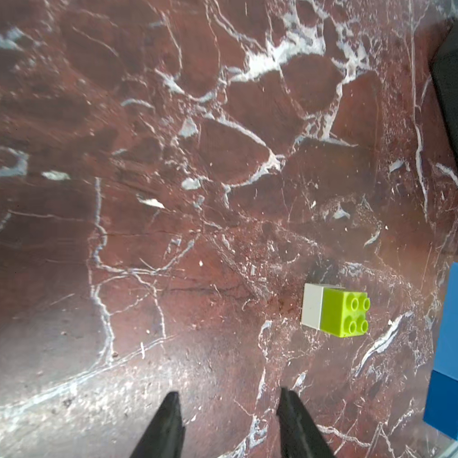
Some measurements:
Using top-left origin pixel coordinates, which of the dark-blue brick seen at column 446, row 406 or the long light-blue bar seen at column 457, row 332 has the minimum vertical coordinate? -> the long light-blue bar
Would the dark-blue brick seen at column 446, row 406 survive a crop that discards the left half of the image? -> yes
